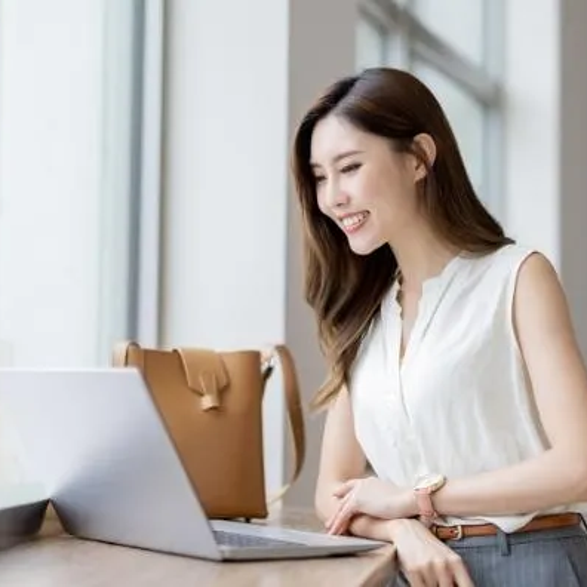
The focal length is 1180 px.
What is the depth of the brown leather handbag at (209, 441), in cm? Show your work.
Edges: (113, 365), (295, 366)
Physical size ~ 23.7 cm
Size in the image = sqrt((295 - 113)**2 + (366 - 365)**2) = 182 px
Distance = focal length * physical size / size in the image = 1180 * 23.7 / 182 = 153.7 cm
